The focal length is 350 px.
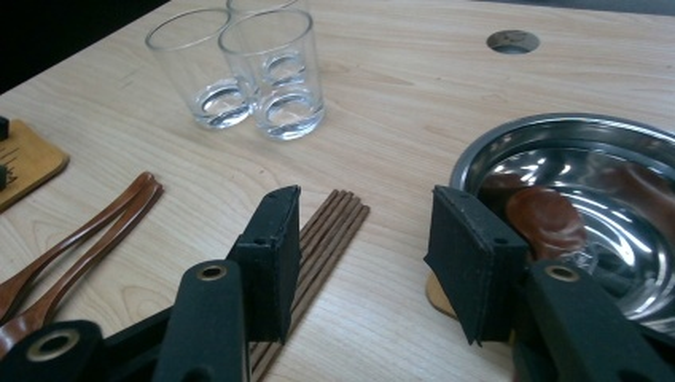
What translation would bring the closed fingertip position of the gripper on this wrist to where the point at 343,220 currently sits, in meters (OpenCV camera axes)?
(-0.004, 0.013, 0.122)

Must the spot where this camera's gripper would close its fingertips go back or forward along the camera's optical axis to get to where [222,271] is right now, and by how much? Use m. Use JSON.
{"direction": "back", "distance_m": 0.044}

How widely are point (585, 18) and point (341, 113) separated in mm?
280

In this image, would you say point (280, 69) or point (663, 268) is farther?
point (280, 69)

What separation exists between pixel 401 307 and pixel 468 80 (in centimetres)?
22.6

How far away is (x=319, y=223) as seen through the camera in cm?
23.5

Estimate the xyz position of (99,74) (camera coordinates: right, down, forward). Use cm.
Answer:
(-30.9, -15.3, 44.8)

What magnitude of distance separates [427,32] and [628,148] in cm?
25.7

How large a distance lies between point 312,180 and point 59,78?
0.423 meters

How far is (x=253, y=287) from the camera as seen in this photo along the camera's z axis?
7.5cm

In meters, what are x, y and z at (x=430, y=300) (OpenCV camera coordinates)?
(0.052, 0.060, 0.191)

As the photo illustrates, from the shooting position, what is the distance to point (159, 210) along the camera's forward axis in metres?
0.272

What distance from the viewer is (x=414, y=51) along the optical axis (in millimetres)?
365

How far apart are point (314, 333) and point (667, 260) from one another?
18.5 centimetres

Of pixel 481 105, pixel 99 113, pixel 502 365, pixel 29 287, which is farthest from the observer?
pixel 99 113

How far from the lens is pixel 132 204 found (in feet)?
0.893

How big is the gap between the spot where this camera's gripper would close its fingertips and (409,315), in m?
0.106

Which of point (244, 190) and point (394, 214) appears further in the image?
point (244, 190)

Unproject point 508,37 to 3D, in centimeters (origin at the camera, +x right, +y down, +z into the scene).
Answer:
(17.8, -15.9, 35.6)

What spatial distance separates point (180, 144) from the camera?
323 mm

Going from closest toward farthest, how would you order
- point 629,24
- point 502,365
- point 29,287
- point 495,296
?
1. point 495,296
2. point 502,365
3. point 29,287
4. point 629,24

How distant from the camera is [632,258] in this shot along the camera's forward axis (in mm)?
184

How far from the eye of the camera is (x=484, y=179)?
0.660ft

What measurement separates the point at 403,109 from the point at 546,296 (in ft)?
0.862

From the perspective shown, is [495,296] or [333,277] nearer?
[495,296]

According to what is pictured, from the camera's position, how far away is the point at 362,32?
16.13 inches

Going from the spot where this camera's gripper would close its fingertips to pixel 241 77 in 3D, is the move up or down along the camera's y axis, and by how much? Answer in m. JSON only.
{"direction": "up", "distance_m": 0.092}
